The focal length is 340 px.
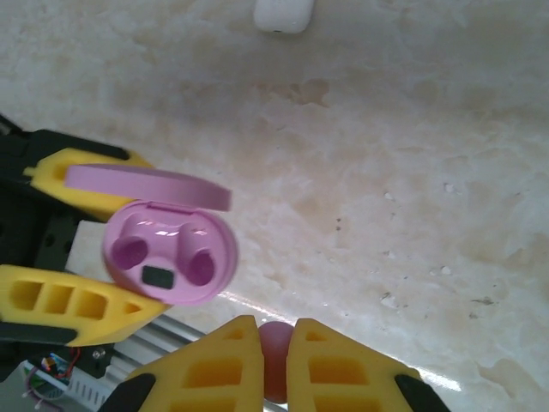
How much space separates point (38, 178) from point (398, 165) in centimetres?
27.4

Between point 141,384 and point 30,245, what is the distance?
5.62 inches

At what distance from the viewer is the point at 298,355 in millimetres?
70

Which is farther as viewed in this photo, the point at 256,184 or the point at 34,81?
the point at 34,81

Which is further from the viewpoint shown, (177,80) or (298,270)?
(177,80)

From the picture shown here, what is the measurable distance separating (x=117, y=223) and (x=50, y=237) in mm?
63

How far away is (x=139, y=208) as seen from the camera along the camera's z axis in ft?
0.459

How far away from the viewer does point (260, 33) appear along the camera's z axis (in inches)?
14.03

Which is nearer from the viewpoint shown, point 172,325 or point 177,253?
point 177,253

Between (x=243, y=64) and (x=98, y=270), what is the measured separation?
1.012 feet

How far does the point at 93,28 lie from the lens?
1.421ft

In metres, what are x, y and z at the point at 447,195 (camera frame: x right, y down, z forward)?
(0.153, -0.013, 0.297)

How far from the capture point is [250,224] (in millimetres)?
358

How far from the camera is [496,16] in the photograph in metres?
0.285

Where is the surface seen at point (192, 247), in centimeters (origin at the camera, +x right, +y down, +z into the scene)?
(-3.4, 1.6, 14.0)

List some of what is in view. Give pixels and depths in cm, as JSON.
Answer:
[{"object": "pale purple earbud", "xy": [275, 342], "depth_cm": 8.0}]

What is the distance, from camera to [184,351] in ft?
0.238

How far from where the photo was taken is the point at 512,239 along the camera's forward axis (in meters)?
0.280
